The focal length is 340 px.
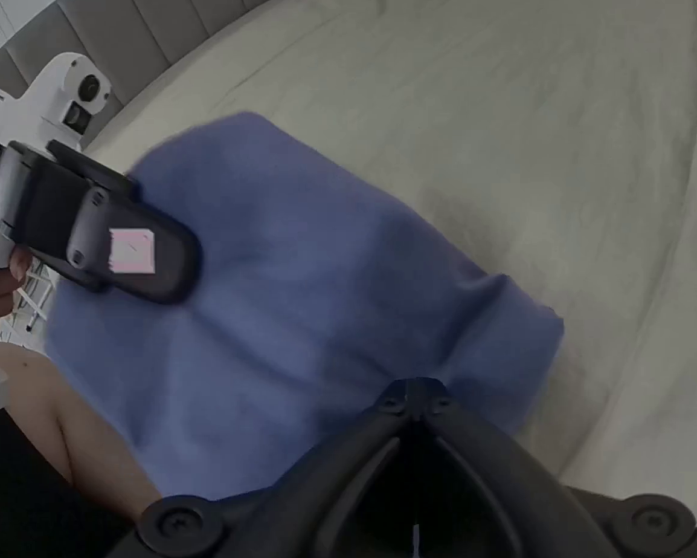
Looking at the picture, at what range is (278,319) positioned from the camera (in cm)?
12.8

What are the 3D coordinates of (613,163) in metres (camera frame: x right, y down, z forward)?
(0.149, -0.064, 0.146)

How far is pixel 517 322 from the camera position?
11.8cm

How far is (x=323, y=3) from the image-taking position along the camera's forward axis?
20.47 inches

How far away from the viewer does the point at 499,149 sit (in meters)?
0.180

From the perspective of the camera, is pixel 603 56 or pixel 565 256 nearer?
pixel 565 256

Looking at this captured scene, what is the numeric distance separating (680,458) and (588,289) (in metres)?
0.085

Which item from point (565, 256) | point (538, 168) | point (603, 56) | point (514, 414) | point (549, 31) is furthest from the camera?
point (549, 31)

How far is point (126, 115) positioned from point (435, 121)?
2.394 ft

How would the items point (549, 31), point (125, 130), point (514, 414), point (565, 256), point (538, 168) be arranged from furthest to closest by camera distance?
1. point (125, 130)
2. point (549, 31)
3. point (538, 168)
4. point (565, 256)
5. point (514, 414)

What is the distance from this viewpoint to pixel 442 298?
0.411 feet

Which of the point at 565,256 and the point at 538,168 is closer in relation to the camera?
the point at 565,256

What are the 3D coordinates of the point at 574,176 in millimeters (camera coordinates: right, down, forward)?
(122, -54, 152)

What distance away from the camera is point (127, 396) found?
13.0cm

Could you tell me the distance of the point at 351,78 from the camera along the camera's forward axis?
287 mm

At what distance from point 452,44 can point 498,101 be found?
12.0cm

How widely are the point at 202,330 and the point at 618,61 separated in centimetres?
35.0

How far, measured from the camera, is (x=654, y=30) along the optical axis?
0.189 m

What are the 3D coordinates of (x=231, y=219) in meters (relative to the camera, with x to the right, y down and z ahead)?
(-0.049, -0.023, 0.136)

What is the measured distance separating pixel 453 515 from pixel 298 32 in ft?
1.906

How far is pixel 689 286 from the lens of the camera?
0.102m

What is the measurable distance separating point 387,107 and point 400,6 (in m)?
0.283

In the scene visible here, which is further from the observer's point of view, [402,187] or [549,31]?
[549,31]
